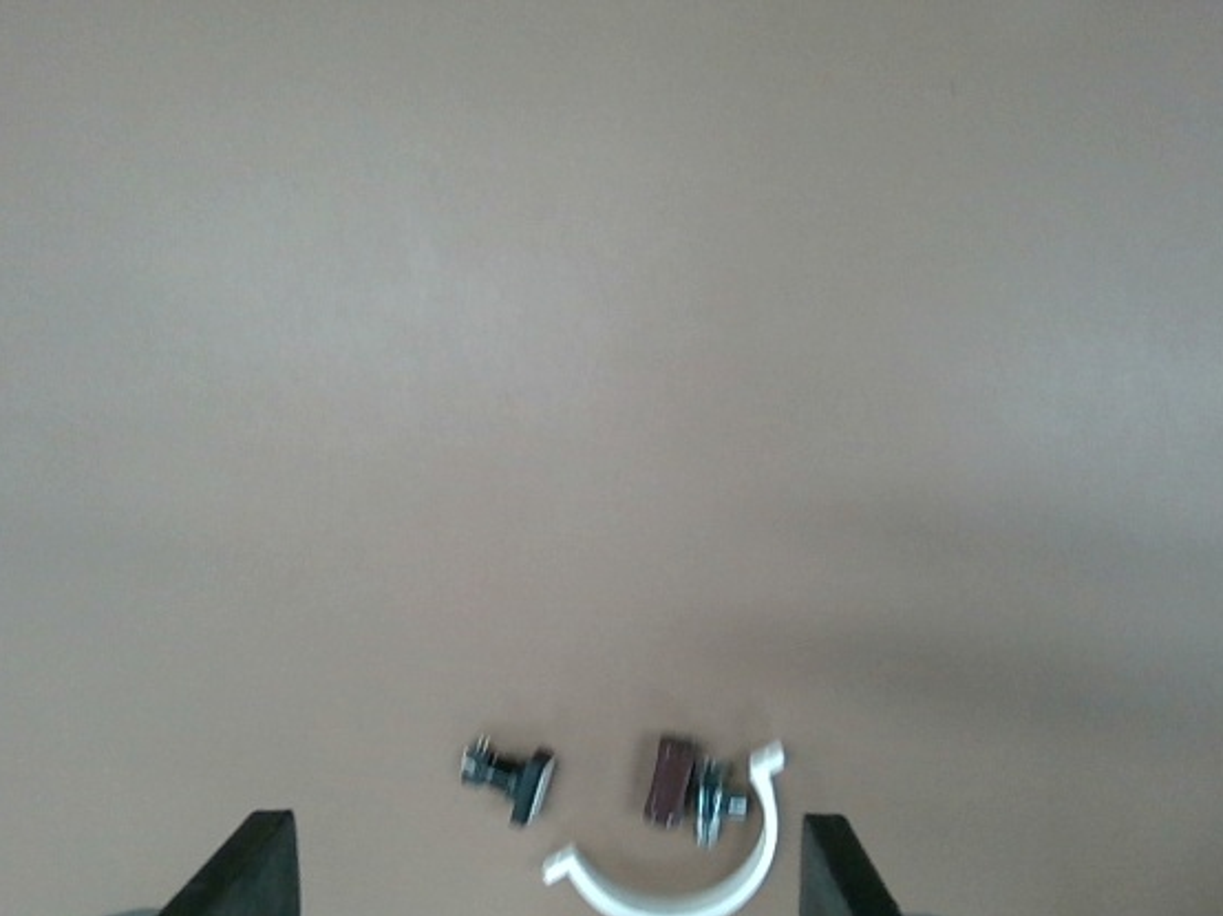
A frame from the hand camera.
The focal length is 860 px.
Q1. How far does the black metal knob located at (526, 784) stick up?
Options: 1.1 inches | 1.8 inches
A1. 1.1 inches

